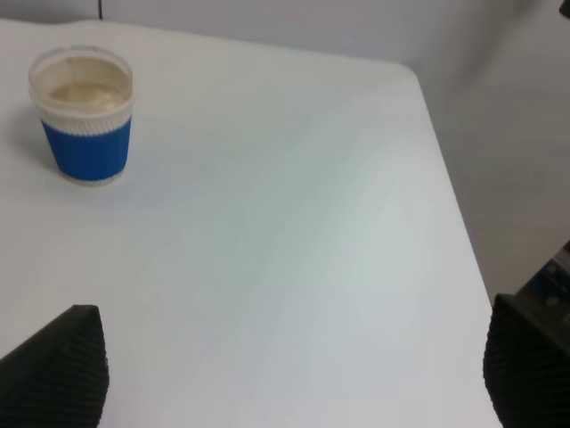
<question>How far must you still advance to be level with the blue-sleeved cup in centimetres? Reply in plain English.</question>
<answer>Around 22.6 centimeters forward.</answer>
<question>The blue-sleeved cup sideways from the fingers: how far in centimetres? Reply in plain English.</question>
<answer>I'd say 11.5 centimeters to the left.</answer>
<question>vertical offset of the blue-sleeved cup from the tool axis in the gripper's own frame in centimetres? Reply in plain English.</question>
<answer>The blue-sleeved cup is 0.2 centimeters up.</answer>
